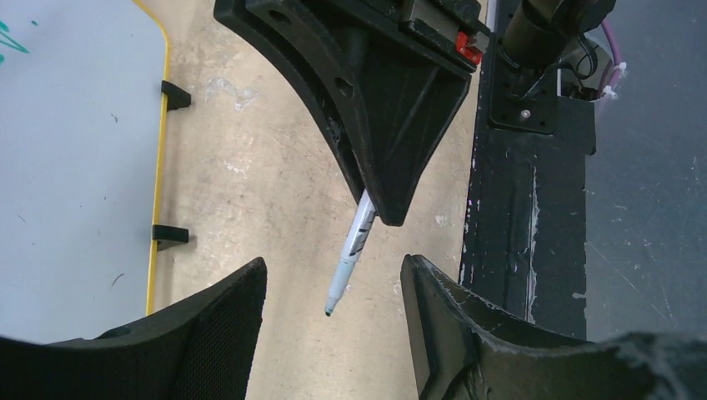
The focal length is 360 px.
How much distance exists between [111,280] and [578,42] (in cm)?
46.4

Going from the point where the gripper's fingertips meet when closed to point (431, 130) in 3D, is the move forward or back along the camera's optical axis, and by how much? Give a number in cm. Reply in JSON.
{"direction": "forward", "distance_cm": 2.3}

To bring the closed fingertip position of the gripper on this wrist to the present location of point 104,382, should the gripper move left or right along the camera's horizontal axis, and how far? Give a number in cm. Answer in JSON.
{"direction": "left", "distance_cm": 2.9}

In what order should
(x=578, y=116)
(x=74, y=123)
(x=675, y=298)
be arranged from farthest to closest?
(x=578, y=116) > (x=675, y=298) > (x=74, y=123)

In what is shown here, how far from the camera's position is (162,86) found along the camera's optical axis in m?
0.347

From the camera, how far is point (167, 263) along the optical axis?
0.319m

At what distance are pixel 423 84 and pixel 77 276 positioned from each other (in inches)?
10.08

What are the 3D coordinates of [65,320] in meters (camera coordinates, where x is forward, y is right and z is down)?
(0.228, -0.189, 0.075)

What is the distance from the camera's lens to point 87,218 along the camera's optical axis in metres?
0.255

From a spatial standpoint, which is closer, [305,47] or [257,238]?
[305,47]

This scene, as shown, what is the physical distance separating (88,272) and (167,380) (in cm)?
24.2

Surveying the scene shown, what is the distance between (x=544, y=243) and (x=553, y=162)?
0.086 meters

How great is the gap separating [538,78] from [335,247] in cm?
27.5

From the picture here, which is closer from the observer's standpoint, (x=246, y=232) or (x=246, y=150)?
(x=246, y=232)

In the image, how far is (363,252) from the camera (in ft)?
1.077

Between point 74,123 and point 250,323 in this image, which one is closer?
point 250,323

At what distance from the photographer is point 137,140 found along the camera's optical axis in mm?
311

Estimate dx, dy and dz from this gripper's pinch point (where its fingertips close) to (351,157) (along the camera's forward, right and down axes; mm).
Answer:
(24, 4, -46)

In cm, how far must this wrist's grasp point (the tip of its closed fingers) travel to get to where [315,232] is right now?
18.8

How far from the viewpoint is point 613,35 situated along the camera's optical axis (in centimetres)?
41.3

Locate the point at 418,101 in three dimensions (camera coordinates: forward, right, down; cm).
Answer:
(15.7, 2.6, -4.5)

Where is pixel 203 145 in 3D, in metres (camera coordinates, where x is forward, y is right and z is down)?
(0.360, -0.157, -0.058)

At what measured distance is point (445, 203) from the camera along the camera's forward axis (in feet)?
1.138

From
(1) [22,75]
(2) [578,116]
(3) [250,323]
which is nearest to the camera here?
(3) [250,323]

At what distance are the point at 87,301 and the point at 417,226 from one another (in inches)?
10.36

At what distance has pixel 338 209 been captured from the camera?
34.2cm

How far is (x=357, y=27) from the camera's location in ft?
0.413
